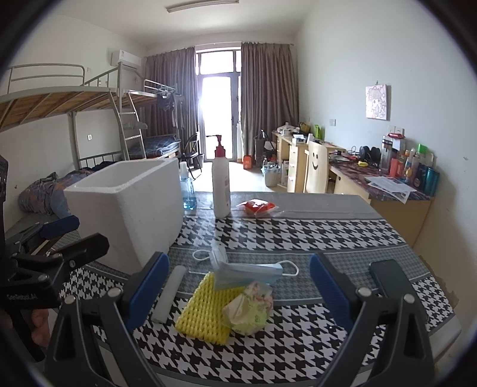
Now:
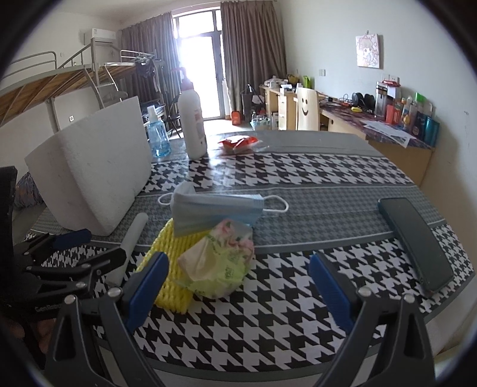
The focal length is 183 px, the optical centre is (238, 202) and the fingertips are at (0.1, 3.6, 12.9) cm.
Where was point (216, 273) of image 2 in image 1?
[249, 319]
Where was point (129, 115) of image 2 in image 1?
[169, 176]
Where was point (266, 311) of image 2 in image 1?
[279, 344]
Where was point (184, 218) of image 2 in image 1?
[224, 279]
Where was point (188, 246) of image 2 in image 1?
[224, 297]
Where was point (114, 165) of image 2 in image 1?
[157, 222]
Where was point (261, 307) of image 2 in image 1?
[276, 341]
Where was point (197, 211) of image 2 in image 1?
[235, 275]
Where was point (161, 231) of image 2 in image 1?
[200, 284]
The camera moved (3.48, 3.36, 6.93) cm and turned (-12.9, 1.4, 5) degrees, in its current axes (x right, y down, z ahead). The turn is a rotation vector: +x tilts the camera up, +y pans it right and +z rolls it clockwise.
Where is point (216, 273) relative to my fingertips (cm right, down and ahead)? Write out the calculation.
Match in image 1: (249, 319)
Lens distortion: too large to triangulate
Depth ~ 13.5 cm
Right of the camera ~ -1.8 cm
Down from the camera ~ 5.6 cm
From the fingertips = (right, down, depth) - fingertips = (-1.8, 5.6, 13.5) - (0.1, 3.6, 12.9) = (-1.9, 2.0, 0.6) cm
Between the fingers? no
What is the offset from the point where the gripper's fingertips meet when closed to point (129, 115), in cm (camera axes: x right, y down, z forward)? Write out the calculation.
Match in image 1: (169, 176)
Lens distortion: too large to triangulate
Depth ~ 22.5 cm
Right of the camera ~ -17.2 cm
Down from the camera ~ -13.7 cm
From the fingertips = (right, down, depth) - fingertips = (-17.2, -13.7, 22.5) - (0.1, 3.6, 12.9) = (-17.3, -17.3, 9.6) cm
Between the fingers? no
